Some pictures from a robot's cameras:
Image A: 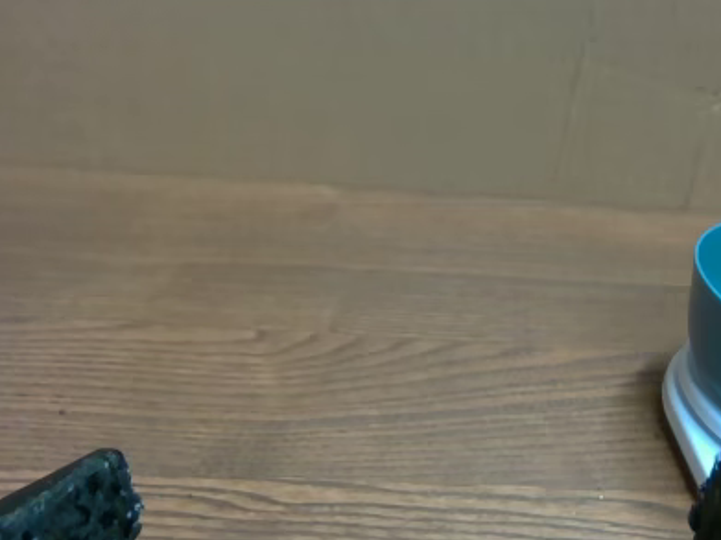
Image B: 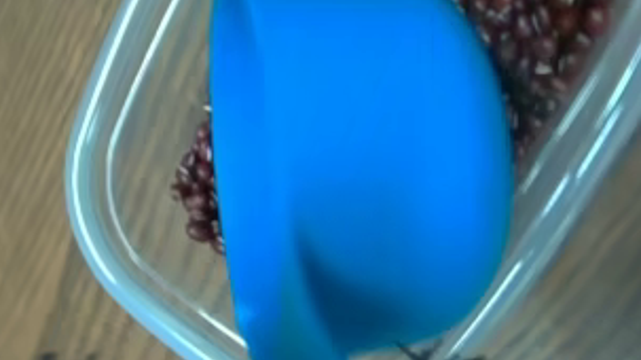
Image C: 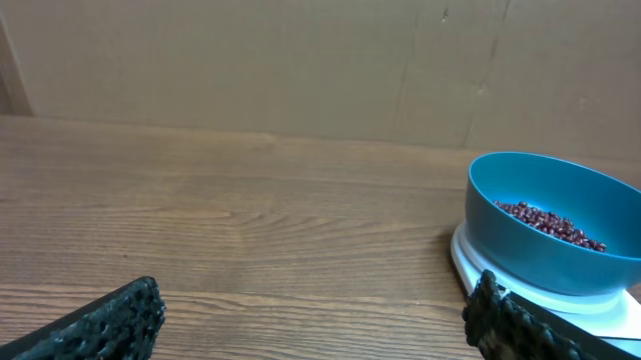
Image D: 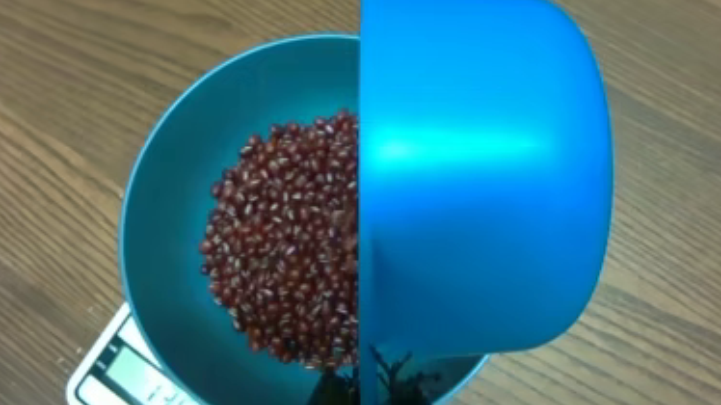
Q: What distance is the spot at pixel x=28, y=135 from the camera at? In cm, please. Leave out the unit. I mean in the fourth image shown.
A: 37.9
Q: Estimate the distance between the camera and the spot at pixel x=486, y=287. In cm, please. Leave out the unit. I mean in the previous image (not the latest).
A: 9.2
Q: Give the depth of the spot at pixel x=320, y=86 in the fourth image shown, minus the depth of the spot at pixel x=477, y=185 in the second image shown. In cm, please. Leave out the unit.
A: 16.7
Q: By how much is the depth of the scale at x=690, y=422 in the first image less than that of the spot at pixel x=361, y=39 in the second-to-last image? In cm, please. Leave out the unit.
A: 24.1
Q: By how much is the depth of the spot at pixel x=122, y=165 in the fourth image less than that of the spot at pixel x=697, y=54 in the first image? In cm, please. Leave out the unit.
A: 16.1
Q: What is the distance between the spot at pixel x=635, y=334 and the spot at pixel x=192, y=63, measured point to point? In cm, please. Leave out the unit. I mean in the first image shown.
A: 46.1
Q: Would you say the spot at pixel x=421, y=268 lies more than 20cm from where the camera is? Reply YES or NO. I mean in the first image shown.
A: YES
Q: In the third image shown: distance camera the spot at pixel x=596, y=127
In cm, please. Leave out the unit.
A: 62.9
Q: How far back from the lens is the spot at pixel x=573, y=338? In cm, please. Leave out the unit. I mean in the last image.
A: 34.6
